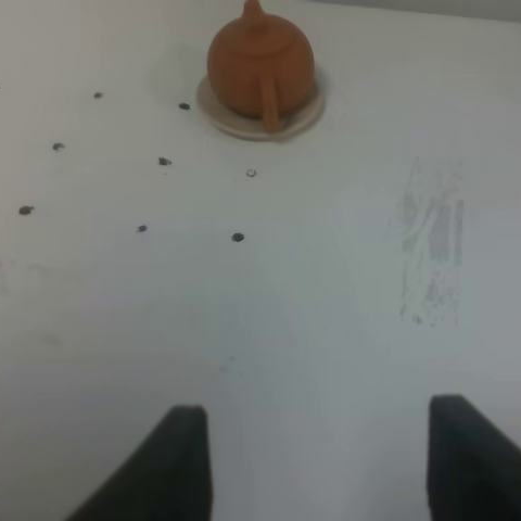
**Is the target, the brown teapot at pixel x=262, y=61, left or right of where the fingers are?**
left

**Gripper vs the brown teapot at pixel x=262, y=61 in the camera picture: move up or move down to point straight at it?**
up

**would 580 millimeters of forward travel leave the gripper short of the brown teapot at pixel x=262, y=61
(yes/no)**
no

